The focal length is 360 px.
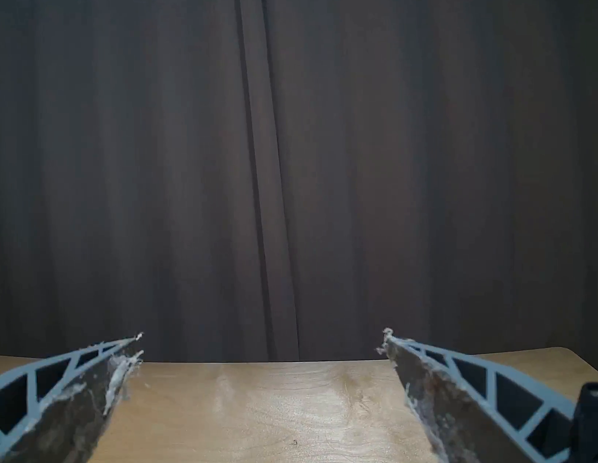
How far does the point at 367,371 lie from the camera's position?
514 millimetres

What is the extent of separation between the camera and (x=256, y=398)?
1.529 ft

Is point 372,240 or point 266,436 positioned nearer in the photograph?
point 266,436

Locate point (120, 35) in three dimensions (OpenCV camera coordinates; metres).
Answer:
(-0.531, -0.599, 0.992)

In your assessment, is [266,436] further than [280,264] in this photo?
No

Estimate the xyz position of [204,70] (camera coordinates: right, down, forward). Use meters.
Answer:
(-0.264, -0.461, 0.989)

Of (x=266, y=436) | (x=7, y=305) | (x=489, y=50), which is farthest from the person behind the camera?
(x=7, y=305)

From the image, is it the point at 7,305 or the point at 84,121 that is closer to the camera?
the point at 84,121

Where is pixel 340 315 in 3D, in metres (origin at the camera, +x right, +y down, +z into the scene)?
(0.129, 0.250, 1.066)

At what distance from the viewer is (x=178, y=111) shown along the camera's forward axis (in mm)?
1004

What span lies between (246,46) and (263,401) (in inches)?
36.28

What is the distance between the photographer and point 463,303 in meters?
1.06

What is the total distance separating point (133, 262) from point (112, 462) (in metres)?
0.79

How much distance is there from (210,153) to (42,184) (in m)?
0.58

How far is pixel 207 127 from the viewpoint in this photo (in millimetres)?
1004

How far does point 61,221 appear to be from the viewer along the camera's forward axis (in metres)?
1.06

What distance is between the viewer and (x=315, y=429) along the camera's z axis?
1.298 ft

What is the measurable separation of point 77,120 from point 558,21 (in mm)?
1489

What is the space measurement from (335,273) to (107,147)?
2.587ft

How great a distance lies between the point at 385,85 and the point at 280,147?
0.34 m

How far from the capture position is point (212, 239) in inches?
40.92

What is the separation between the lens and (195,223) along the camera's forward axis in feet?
3.40

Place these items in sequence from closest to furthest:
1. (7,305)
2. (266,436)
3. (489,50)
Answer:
(266,436) → (489,50) → (7,305)
